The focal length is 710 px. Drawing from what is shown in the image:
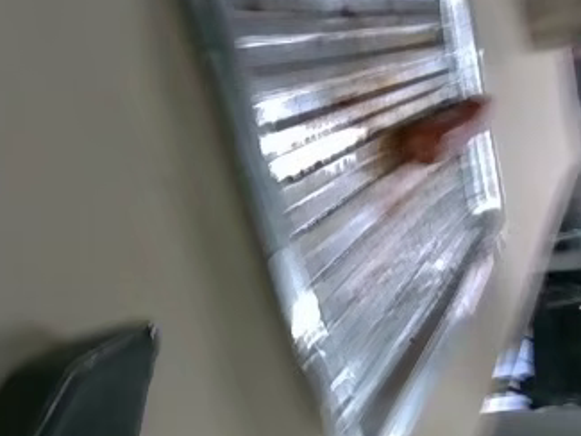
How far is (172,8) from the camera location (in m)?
0.13

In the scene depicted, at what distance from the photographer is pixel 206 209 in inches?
5.16

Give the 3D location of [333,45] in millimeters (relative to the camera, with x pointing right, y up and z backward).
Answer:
(12, 47, -201)

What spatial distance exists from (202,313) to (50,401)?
0.187ft

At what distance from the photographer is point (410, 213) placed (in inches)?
9.58

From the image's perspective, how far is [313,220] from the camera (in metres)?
0.17

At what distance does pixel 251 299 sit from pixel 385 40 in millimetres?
134

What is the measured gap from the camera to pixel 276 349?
5.61 inches

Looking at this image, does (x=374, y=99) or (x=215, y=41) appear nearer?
(x=215, y=41)

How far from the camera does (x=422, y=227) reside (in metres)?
0.25

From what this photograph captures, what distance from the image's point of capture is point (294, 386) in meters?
0.15

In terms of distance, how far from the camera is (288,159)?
165mm

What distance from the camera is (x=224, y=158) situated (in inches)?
5.47

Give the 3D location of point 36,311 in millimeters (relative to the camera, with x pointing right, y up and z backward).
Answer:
(-34, -13, -97)

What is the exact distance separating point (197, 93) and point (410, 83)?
143 mm

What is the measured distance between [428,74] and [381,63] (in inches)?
1.92

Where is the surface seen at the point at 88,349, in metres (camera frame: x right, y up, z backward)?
(-0.022, -0.015, -0.080)

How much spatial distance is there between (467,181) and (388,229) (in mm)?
103

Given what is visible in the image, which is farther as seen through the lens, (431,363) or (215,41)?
(431,363)

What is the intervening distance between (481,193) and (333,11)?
0.15 m
